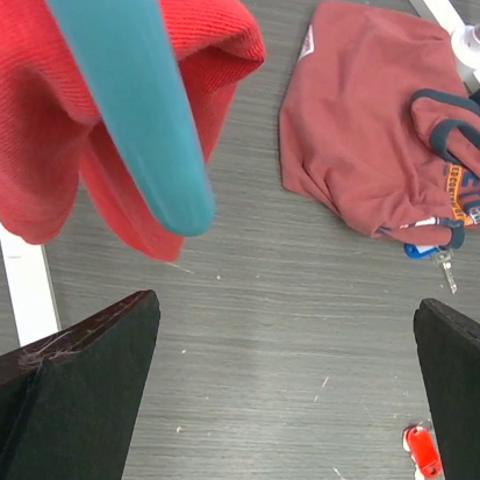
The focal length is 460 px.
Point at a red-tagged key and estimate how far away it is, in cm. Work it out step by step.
Position in the image: (416, 438)
Opposite edges: (410, 426), (435, 477)
Apparent size = √((435 − 410)² + (477 − 426)²) = 57 px
Actual size ≈ 5.1 cm
Distance from the camera = focal length × actual size / apparent size = 460 × 5.1 / 57 = 41.2 cm
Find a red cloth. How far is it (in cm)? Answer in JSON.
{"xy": [1, 78], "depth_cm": 6.4}
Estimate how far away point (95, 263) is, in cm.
40.5
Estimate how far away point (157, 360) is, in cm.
39.6
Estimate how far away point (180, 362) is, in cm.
39.9
